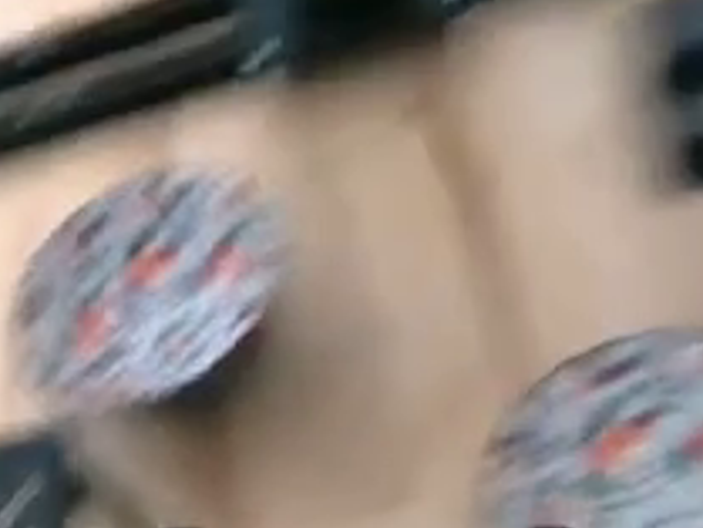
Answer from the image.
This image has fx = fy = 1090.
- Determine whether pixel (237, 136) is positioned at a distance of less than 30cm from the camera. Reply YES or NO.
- NO
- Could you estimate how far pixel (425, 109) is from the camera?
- 55.9cm
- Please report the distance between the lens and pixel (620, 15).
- 56.3cm
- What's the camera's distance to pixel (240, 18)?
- 61.1cm
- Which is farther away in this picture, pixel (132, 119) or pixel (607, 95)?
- pixel (132, 119)
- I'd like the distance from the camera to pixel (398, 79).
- 57.6cm
